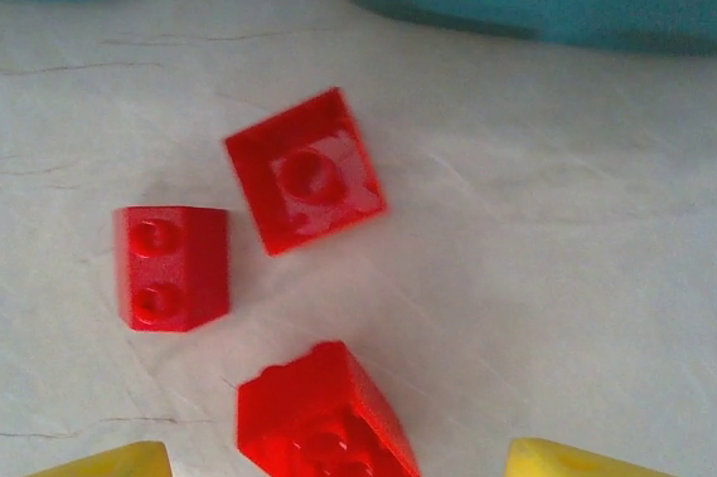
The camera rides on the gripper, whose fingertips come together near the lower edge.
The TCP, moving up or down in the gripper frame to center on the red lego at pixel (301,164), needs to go 0.044 m up.
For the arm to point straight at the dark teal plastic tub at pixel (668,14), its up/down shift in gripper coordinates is 0.078 m up.
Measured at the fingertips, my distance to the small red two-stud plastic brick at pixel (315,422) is 0.023 m.
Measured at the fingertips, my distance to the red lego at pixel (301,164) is 0.071 m.
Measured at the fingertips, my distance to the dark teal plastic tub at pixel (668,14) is 0.132 m.
